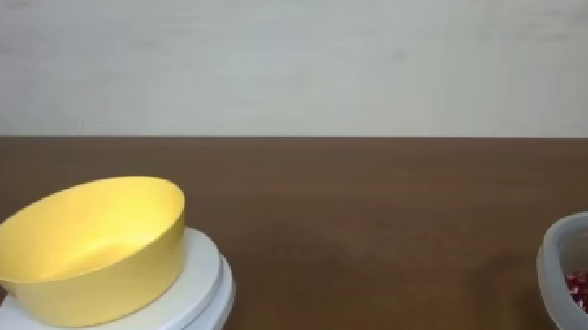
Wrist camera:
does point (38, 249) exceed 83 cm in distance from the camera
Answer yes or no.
no
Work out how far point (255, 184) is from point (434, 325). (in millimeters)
271 mm
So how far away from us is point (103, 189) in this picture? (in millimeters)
396 mm
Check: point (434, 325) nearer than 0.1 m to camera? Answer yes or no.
no
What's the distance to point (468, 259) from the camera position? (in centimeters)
39.2 cm
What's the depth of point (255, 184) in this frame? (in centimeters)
55.5 cm
